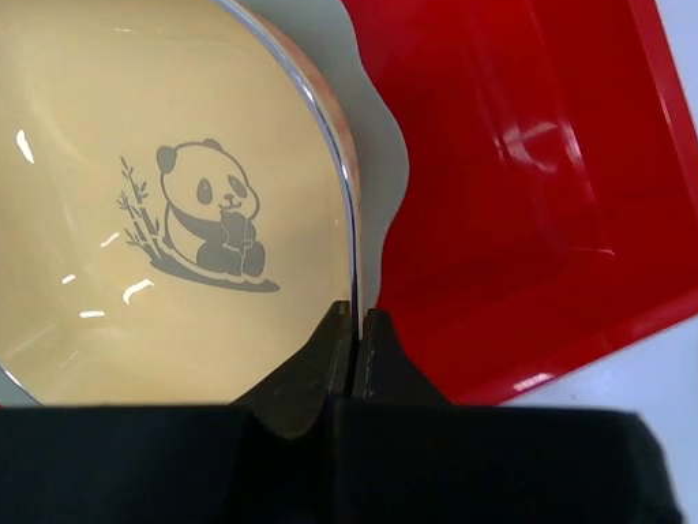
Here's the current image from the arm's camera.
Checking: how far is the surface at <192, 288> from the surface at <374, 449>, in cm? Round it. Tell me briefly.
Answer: roughly 16 centimeters
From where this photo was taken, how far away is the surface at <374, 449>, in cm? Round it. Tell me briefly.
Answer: 3 centimeters, roughly.
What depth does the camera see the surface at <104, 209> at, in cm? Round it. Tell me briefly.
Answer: 19 centimeters, roughly.
